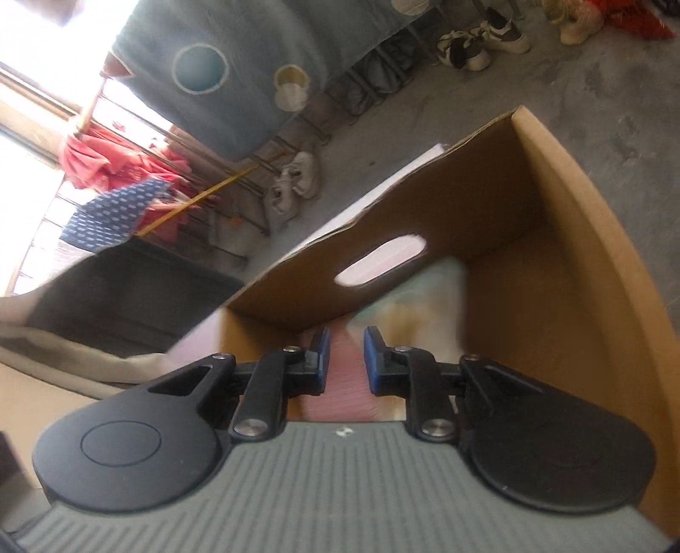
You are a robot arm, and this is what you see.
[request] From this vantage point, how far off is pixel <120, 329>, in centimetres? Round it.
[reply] 68 centimetres
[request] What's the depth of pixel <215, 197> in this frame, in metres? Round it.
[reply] 1.51 metres
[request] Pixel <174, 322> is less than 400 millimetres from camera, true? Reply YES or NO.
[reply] NO
